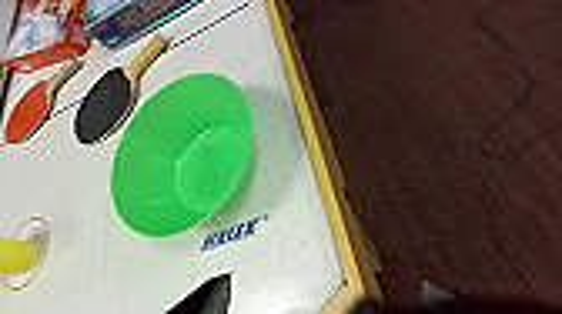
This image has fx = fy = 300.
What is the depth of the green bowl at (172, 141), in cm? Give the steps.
Actual size ≈ 16.7 cm
Opposite edges: (147, 103), (217, 209)
Apparent size = √((217 - 147)² + (209 - 103)²) = 127 px
Depth = focal length · actual size / apparent size = 300 · 16.7 / 127 = 39.4 cm
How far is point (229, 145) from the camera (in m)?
0.41
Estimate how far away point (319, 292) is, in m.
0.29
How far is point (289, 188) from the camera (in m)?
0.35
